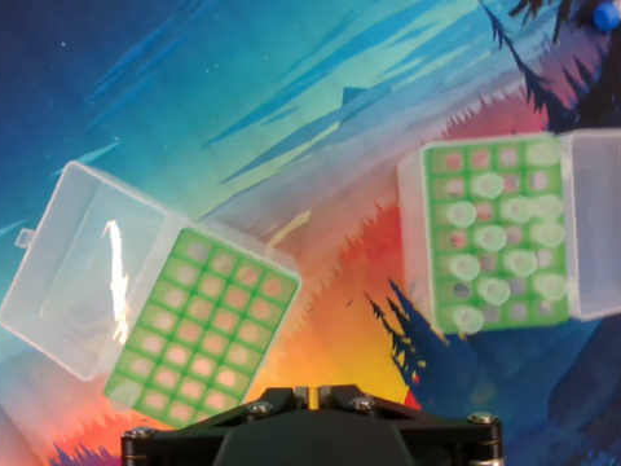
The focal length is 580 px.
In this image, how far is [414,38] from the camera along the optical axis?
49.9cm

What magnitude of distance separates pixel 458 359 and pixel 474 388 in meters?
0.031

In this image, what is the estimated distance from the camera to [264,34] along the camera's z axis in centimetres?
49.8

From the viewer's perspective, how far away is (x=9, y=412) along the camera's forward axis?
0.515m

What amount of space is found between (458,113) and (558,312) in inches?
7.92

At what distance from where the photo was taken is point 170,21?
0.497 metres

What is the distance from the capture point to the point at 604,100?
0.504m

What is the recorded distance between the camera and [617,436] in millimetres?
527

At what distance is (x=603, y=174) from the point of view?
17.97 inches

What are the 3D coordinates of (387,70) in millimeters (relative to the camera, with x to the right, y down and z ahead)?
(66, -139, 501)

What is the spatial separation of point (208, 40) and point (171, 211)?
0.486 ft

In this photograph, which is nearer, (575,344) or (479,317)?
(479,317)

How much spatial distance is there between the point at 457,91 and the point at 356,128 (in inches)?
3.62

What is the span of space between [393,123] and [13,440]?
43.4cm

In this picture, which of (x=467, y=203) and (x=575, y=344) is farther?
(x=575, y=344)

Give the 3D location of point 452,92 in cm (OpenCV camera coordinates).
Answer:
(12.2, -12.0, 50.3)

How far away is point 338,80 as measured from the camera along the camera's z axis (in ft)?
1.645

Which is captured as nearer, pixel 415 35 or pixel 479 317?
pixel 479 317

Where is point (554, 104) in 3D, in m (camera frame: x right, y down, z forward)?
(0.210, -0.111, 0.504)

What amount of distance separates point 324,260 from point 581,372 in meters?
0.252

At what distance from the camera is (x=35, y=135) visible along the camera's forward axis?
1.646 ft
